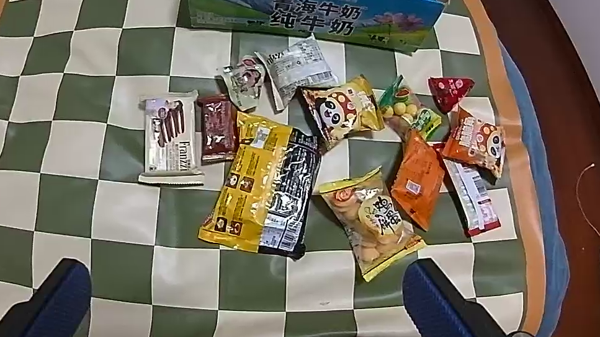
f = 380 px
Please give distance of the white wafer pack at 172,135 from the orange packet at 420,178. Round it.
31 centimeters
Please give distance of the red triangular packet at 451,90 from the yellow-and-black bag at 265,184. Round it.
30 centimeters
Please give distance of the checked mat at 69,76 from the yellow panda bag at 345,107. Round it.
37 centimeters
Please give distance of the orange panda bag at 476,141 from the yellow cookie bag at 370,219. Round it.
20 centimeters
